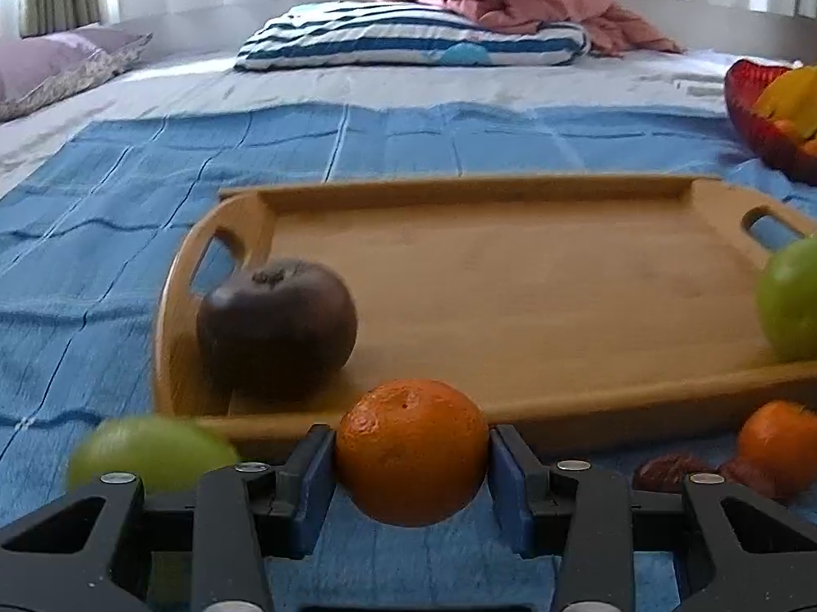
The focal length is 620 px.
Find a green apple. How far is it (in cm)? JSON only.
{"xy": [814, 296], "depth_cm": 22.7}
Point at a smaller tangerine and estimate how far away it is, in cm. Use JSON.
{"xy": [785, 442], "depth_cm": 18.5}
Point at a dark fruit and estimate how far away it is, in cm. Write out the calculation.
Position in the image: (277, 330)
Edges: (198, 339), (357, 323)
Size in the image = sqrt((357 - 198)^2 + (339 - 323)^2) = 160 px
Physical size: about 6.3 cm
Distance from the camera = focal length * physical size / size in the image = 620 * 6.3 / 160 = 24.4 cm
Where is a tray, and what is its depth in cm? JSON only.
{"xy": [527, 284], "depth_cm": 32.8}
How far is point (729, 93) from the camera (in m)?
0.592
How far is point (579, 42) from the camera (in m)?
1.132
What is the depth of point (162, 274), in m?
0.344
